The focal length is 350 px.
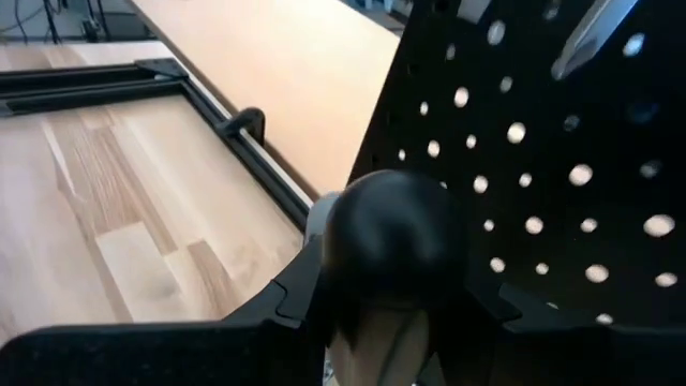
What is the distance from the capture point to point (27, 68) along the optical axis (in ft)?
1.584

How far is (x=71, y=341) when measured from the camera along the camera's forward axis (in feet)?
0.113

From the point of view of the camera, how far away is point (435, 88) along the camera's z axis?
147mm

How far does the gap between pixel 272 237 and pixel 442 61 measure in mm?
304

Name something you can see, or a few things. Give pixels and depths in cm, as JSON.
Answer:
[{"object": "black round-handled screwdriver", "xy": [391, 252], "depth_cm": 6.5}]

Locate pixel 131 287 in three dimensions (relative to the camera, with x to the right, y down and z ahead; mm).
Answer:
(-197, 84, 313)

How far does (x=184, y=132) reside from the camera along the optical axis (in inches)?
19.33

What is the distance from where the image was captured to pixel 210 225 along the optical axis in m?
0.388

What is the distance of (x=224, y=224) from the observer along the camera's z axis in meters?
0.395

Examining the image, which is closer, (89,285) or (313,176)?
(89,285)

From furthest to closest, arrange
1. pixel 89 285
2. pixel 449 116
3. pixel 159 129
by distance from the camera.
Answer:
pixel 159 129 > pixel 89 285 > pixel 449 116

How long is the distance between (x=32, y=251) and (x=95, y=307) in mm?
86

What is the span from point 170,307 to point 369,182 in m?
0.305

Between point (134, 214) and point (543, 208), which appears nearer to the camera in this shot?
point (543, 208)

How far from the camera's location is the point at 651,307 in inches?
4.54

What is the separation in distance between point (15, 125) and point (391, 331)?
546 millimetres

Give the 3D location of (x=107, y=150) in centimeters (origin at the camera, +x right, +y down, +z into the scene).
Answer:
(-29.8, -5.5, 42.6)

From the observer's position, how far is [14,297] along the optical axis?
28.2 cm
